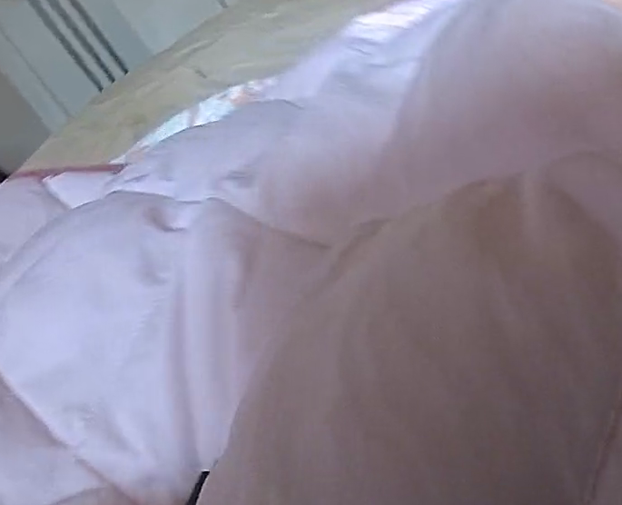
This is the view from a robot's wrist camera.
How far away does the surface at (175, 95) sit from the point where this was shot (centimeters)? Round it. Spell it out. seventy-nine centimetres
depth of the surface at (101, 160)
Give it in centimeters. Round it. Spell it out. seventy-three centimetres
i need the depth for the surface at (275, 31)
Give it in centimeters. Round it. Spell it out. eighty centimetres
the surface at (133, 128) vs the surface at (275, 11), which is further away the surface at (275, 11)
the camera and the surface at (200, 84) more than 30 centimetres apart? yes
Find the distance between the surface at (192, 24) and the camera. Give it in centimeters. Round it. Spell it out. two hundred thirty centimetres
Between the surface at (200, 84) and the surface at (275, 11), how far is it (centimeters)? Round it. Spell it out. thirty-one centimetres
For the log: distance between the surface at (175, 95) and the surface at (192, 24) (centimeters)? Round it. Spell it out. one hundred seventy-four centimetres
